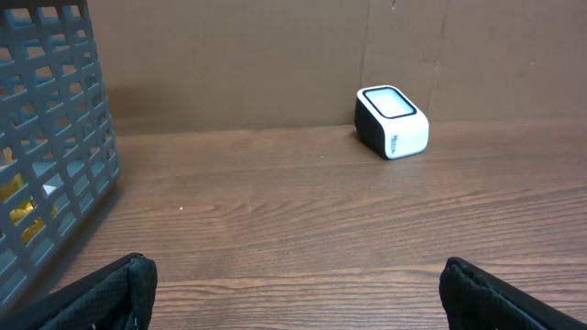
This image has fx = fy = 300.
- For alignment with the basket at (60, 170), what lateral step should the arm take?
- Left: 8.8 inches.
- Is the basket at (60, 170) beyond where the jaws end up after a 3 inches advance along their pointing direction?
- Yes.
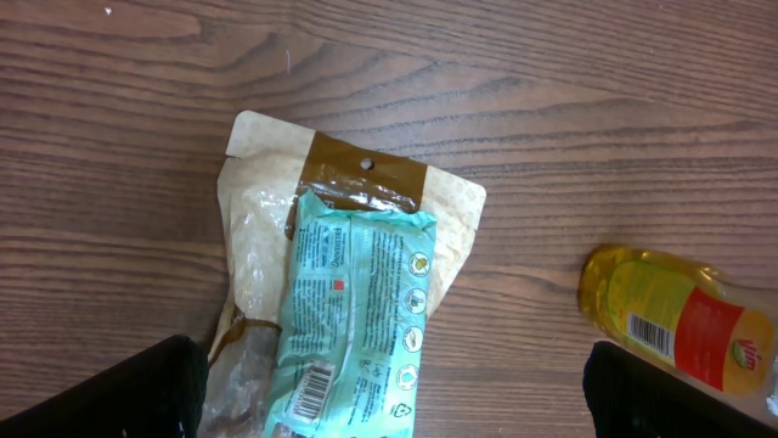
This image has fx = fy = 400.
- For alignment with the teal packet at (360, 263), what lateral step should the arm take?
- Left: 0.6 inches.
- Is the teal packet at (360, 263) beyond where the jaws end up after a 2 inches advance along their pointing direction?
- Yes.
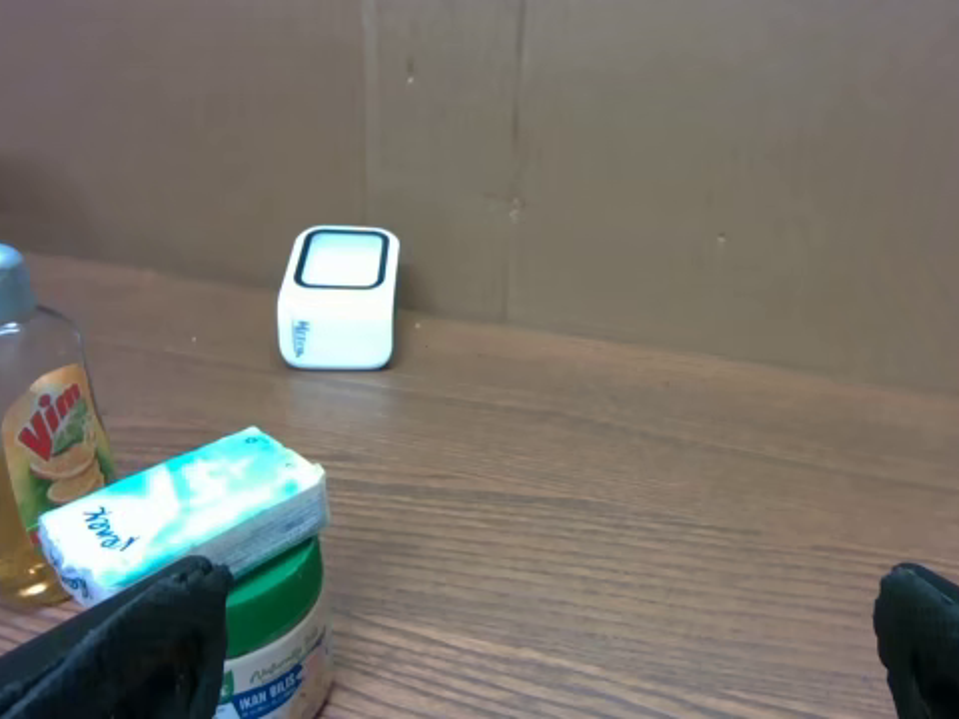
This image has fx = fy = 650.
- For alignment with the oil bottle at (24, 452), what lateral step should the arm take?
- Left: 9.1 inches.
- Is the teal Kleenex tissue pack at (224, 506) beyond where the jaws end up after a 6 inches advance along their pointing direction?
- No.
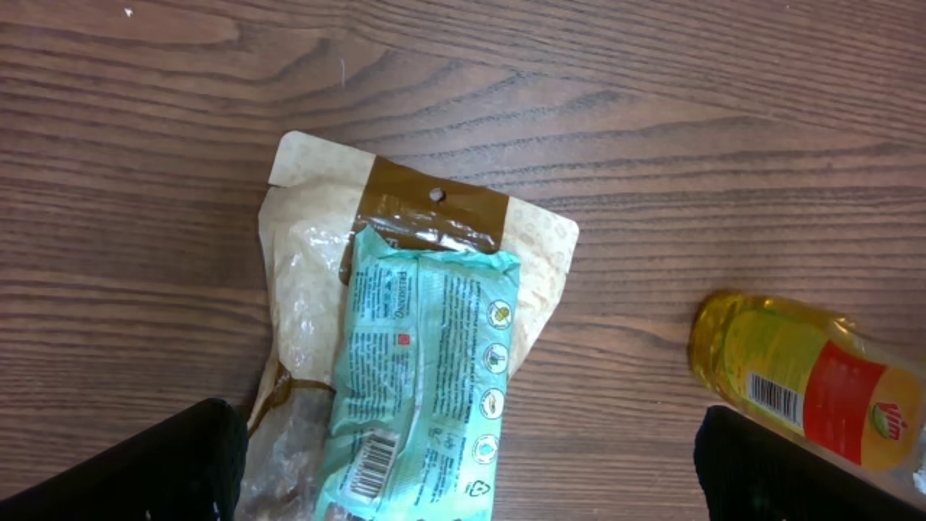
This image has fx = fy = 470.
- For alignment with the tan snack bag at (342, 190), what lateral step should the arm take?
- Left: 2.2 inches.
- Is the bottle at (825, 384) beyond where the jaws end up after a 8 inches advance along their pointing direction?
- No.
